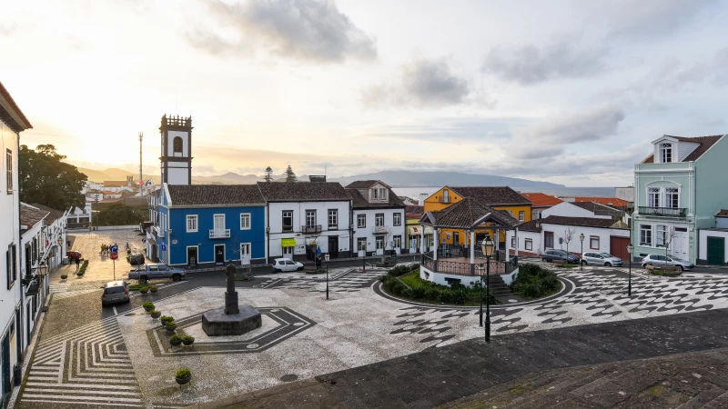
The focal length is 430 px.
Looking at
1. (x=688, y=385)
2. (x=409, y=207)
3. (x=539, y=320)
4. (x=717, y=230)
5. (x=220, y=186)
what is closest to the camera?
(x=688, y=385)

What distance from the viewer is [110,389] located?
48.1ft

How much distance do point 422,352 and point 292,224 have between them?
29.7 m

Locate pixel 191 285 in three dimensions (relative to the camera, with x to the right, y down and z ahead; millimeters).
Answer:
(-13173, 6222, 32562)

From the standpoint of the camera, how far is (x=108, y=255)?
48781 millimetres

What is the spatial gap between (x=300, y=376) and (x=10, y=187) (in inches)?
489

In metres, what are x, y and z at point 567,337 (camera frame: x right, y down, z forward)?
(8.85, 5.80, 18.55)

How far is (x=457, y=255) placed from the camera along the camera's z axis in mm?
35188

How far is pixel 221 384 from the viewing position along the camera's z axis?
14.7 m

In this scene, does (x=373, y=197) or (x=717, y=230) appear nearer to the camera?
(x=717, y=230)

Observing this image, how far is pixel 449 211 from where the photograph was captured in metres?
31.2

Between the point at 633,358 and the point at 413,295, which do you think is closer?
the point at 633,358

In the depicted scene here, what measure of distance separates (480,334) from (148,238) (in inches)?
1668

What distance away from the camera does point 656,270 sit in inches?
1292

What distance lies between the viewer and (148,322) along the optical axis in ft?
74.1

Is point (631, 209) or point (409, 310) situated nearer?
point (409, 310)

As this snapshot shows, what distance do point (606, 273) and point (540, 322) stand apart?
56.1ft

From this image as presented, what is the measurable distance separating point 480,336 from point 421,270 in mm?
12032

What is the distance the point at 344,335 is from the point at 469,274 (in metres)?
11.1

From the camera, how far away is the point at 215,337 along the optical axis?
19.9 meters

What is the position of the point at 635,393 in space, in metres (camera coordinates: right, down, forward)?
(7.91, 5.50, 12.41)

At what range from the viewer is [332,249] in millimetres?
47062

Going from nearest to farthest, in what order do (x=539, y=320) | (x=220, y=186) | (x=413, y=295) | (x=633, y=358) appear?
(x=633, y=358)
(x=539, y=320)
(x=413, y=295)
(x=220, y=186)
